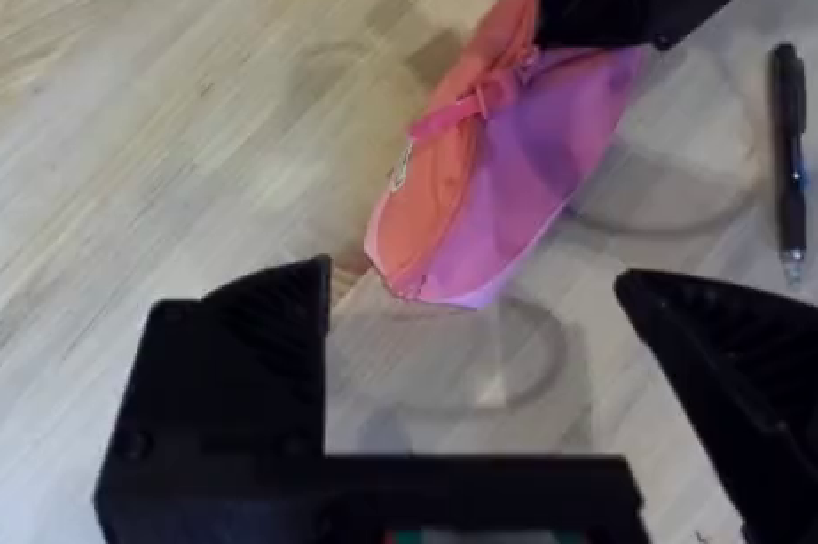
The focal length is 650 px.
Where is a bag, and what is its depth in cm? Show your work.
Pixel: (510, 135)
Edges: (399, 295), (570, 48)
Size in pixels = √((570 - 399)² + (295 - 48)²) = 300 px
Physical size ≈ 14.8 cm
Depth = focal length × physical size / size in pixels = 650 × 14.8 / 300 = 32.1 cm
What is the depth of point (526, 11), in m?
0.309
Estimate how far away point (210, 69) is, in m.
0.396
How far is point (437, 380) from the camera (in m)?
0.353
